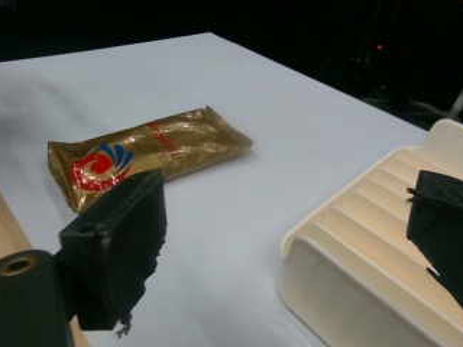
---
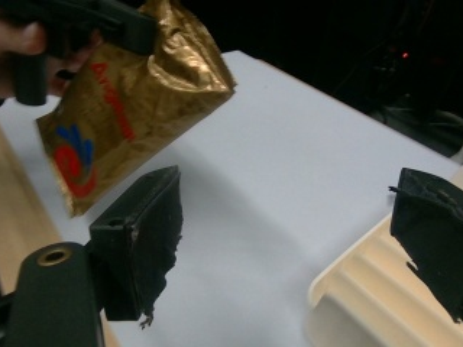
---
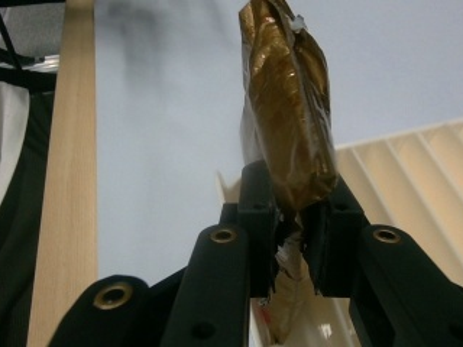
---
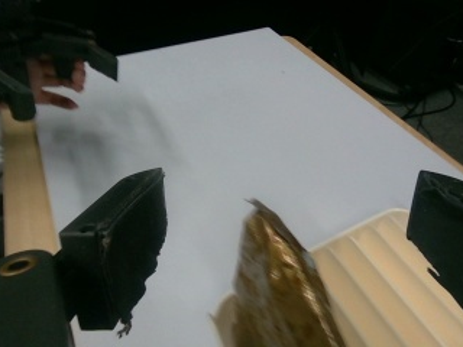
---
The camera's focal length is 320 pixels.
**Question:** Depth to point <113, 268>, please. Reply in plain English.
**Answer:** It's 67 mm away.

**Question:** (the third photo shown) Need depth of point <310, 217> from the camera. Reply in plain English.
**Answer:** I'd say 86 mm.

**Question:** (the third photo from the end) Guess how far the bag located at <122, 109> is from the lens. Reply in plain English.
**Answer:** 235 mm or so.

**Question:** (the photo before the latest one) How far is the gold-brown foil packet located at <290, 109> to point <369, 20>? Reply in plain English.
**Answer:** Straight line: 388 mm.

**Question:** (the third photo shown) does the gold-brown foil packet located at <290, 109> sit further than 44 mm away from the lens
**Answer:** yes

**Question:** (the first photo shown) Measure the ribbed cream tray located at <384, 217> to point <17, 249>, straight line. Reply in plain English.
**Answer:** Around 297 mm.

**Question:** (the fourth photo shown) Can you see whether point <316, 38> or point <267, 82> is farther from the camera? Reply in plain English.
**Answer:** It's point <316, 38>.

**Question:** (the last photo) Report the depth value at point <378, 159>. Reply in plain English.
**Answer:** It's roughly 431 mm from the lens.

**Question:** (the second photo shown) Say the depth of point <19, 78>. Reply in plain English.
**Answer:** 270 mm from the camera.

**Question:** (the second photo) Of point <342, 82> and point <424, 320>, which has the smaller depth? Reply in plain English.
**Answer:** Point <424, 320>, by the look of it.

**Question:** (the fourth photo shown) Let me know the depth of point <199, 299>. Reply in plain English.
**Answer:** It's 305 mm away.

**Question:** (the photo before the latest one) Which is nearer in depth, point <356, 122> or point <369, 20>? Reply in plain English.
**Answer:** It looks like point <356, 122> is nearer.

